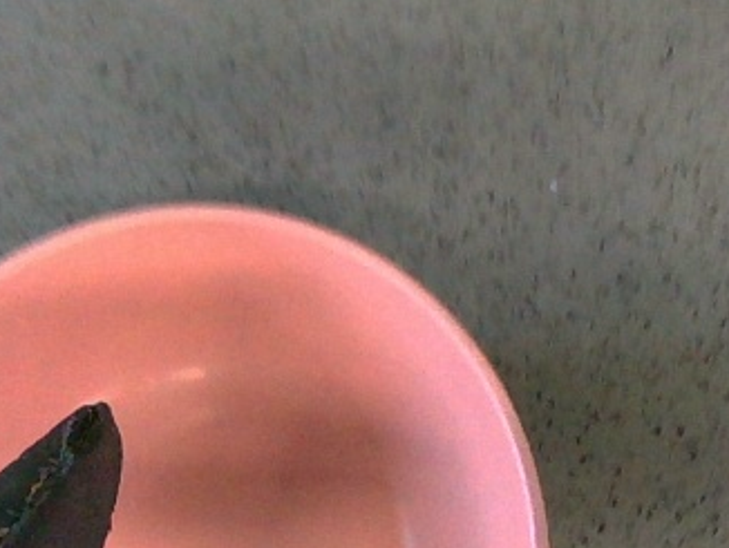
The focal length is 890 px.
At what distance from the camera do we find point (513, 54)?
0.249 m

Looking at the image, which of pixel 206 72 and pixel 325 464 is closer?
pixel 325 464

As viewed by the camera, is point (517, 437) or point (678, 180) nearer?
point (517, 437)

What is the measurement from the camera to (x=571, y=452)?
0.204 metres

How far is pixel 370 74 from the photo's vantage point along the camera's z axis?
250mm

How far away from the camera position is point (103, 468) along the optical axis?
0.329 ft

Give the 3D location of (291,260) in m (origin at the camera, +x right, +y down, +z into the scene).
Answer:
(-0.014, -0.003, 0.176)

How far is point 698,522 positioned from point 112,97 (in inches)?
7.41

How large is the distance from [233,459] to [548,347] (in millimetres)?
78

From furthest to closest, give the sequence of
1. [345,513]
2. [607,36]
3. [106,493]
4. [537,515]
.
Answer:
[607,36]
[345,513]
[537,515]
[106,493]

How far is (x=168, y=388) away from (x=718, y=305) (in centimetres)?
13.2

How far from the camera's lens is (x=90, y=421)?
0.315 feet

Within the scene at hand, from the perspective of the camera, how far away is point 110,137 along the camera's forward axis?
24.8cm

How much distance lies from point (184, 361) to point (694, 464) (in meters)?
0.118

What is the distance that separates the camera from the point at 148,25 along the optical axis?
263 millimetres

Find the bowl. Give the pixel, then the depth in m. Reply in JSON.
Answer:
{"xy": [222, 347], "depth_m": 0.204}

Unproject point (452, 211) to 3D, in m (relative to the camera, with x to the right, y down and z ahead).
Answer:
(0.023, -0.016, 0.231)

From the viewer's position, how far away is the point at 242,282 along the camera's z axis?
185 millimetres
